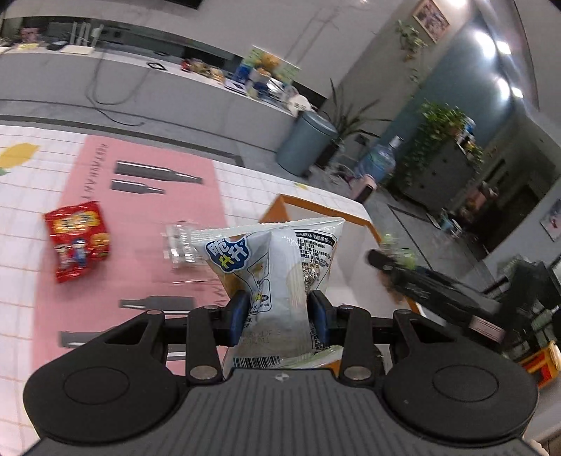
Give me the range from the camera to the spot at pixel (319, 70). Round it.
around 162 cm
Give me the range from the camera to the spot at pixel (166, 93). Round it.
around 119 cm
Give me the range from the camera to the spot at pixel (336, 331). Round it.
around 10 cm
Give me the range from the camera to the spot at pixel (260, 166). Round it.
around 155 cm
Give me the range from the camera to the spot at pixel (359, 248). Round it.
around 49 cm
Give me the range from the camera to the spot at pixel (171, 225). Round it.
around 36 cm
